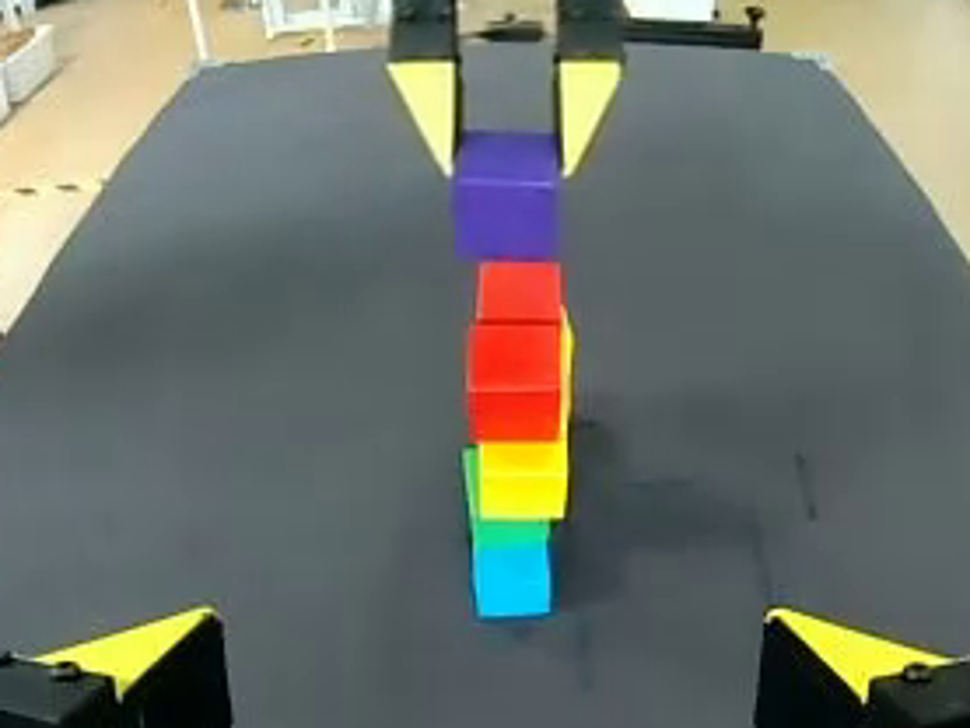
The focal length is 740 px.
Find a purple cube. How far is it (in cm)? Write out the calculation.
Pixel: (509, 169)
Edges: (453, 197), (555, 197)
Size in pixels = 555 - 453 = 102 px
True size ≈ 3.0 cm
Distance = focal length * true size / size in pixels = 740 * 3.0 / 102 = 21.8 cm
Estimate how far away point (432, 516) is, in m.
0.335
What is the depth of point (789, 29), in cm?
278.9
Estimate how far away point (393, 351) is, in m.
0.409
